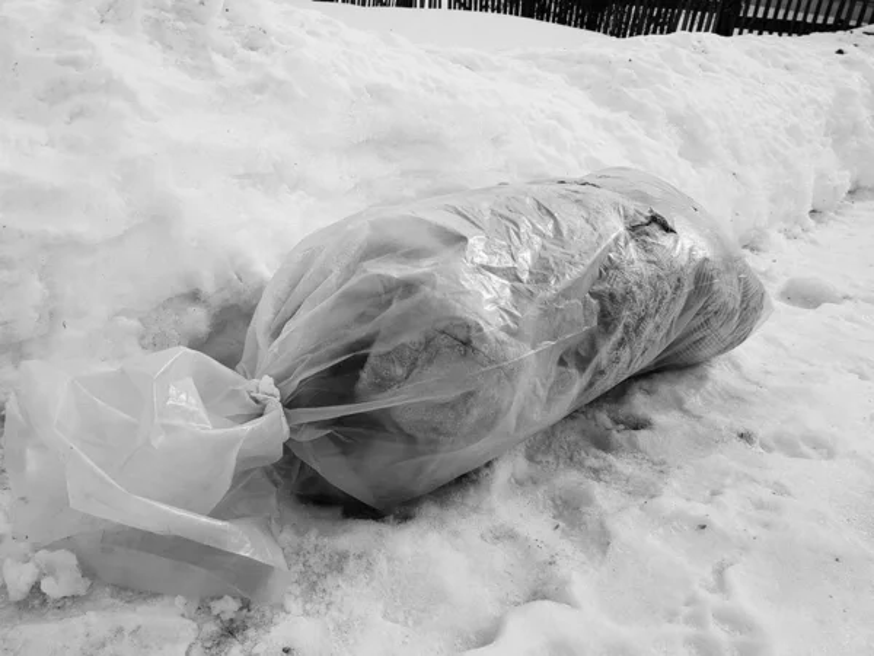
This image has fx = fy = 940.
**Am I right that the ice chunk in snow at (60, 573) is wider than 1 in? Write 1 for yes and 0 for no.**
1

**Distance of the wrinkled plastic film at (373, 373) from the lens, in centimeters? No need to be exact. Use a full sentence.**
The wrinkled plastic film at (373, 373) has a depth from the camera of 110 cm.

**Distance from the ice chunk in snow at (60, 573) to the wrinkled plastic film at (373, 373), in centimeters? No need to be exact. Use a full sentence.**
Measured in 3D, the distance from the wrinkled plastic film at (373, 373) to the ice chunk in snow at (60, 573) is 41 cm.

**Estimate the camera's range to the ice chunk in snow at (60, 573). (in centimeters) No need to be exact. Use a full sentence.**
The distance from the camera to the ice chunk in snow at (60, 573) is 102 cm.

